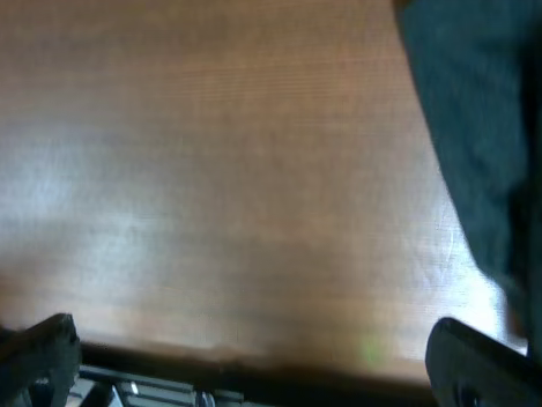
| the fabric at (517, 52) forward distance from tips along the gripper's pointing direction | 10.4 centimeters |
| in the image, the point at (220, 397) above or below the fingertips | below |
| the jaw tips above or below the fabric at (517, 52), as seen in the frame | below |
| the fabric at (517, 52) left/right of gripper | right |
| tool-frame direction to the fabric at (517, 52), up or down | up |
